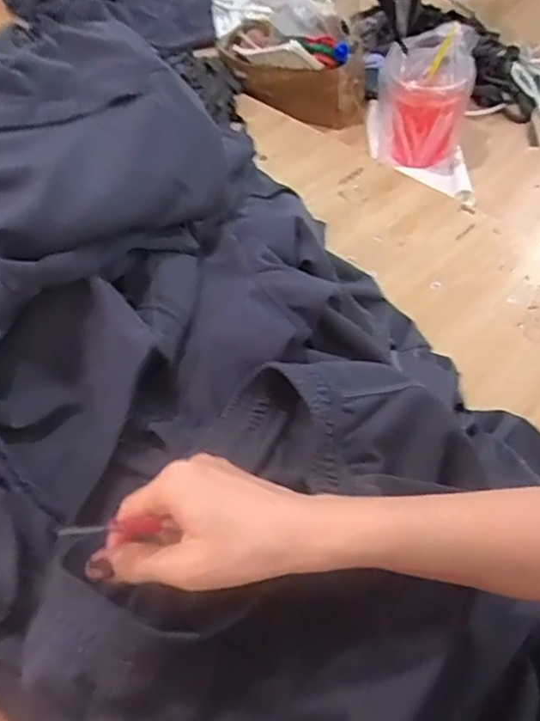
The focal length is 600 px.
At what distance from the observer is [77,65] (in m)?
0.44

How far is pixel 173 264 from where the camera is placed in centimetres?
45.1

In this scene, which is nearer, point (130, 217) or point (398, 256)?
point (130, 217)

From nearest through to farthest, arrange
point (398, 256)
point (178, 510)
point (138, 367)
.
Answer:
point (178, 510) < point (138, 367) < point (398, 256)

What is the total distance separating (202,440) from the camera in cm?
42.0

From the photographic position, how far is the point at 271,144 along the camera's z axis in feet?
3.19

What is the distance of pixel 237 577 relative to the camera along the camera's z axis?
31.0cm

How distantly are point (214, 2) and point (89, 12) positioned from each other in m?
0.27

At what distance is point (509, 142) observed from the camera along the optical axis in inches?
38.18

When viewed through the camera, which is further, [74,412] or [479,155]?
[479,155]

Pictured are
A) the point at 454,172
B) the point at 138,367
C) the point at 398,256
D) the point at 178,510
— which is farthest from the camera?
the point at 454,172

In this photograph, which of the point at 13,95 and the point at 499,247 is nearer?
the point at 13,95

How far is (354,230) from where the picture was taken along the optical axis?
31.78 inches

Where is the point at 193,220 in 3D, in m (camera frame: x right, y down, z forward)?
(-0.060, -0.109, 0.477)

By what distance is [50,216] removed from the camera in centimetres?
39.0

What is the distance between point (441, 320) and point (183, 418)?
0.38 m

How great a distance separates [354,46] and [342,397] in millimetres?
800

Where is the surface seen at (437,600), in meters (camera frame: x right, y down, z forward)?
(0.107, 0.154, 0.381)

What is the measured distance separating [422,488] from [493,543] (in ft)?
0.26

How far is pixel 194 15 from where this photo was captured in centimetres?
128.7

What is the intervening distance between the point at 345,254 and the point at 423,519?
0.50 meters

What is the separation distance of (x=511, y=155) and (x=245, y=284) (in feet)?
2.29

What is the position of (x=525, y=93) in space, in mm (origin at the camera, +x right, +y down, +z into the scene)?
(431, -449, 1028)
